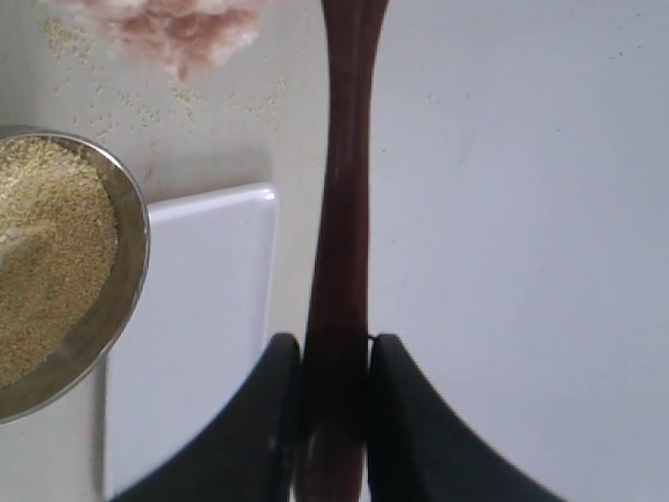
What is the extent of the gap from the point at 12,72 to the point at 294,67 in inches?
10.89

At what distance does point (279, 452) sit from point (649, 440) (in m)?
0.581

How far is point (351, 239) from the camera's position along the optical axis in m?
0.109

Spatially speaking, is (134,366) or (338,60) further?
(134,366)

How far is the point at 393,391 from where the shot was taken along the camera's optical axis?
0.304 feet

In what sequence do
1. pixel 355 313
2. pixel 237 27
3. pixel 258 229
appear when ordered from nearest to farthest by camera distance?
1. pixel 355 313
2. pixel 237 27
3. pixel 258 229

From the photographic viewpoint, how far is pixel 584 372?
0.558 meters

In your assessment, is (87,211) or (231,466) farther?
(87,211)

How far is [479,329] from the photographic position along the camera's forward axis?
1.977ft

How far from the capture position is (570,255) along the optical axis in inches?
20.78

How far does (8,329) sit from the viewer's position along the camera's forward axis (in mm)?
292

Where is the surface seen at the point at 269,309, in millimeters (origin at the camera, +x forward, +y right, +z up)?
(599, -68, -61)

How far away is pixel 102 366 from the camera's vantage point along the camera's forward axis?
40.6cm

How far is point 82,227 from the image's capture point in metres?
0.309

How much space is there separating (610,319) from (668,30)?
0.823 feet

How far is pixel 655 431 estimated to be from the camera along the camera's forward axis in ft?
1.779

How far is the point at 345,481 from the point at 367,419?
1.1 centimetres

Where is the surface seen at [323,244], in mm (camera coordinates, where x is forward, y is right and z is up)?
(110, -2, 1)

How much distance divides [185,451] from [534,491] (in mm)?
44

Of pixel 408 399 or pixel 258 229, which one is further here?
pixel 258 229

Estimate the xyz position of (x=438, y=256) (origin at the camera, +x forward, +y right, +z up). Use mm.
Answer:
(598, 110, -6)

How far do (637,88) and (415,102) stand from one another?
19.2cm

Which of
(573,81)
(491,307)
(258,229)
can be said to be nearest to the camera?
(573,81)
